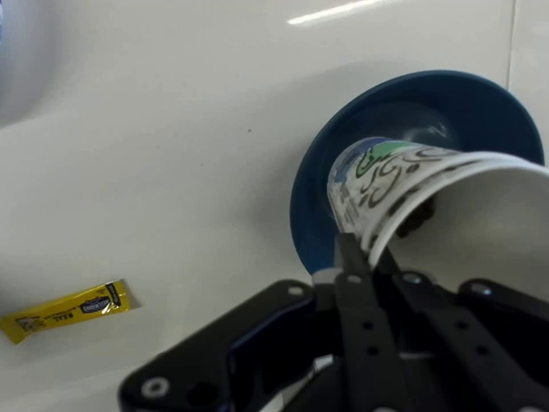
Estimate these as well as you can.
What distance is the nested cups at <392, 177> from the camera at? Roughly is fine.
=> 16 centimetres
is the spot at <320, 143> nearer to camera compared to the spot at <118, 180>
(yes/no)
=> Yes
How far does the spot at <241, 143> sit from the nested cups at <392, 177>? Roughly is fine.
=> 17 centimetres
